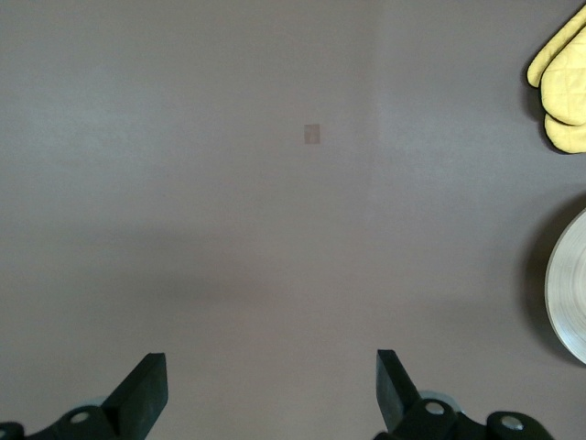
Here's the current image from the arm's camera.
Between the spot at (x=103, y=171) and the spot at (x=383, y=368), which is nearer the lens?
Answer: The spot at (x=383, y=368).
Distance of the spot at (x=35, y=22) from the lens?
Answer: Approx. 529 millimetres.
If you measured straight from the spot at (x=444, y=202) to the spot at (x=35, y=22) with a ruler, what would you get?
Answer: Approx. 677 millimetres.
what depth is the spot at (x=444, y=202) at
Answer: Approx. 549 millimetres.
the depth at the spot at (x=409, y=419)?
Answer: Approx. 101 millimetres.
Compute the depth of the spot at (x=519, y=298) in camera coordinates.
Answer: Approx. 565 millimetres.
